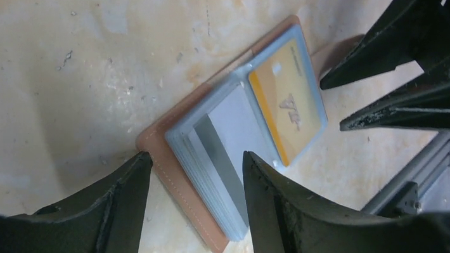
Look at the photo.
the yellow card at (279, 81) depth estimate = 0.20 metres
side shift to align with the yellow card at (279, 81) = 0.06 metres to the right
